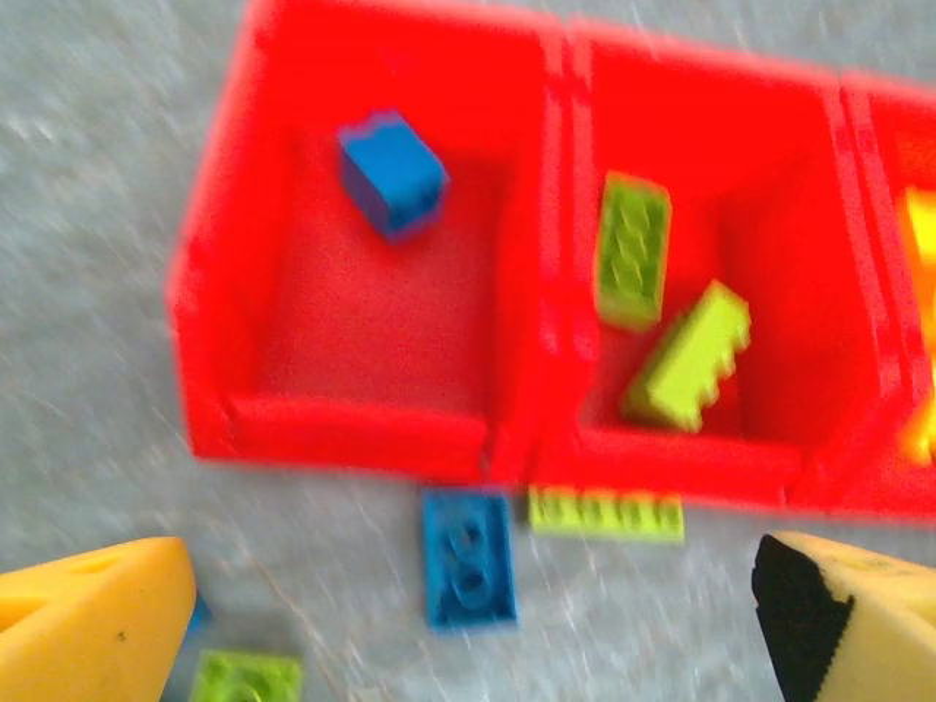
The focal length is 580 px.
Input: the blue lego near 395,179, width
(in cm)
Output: 5.2
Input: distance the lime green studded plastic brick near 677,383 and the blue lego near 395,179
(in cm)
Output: 14.4
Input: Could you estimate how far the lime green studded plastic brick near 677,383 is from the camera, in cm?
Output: 23.2
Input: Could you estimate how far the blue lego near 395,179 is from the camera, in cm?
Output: 24.3
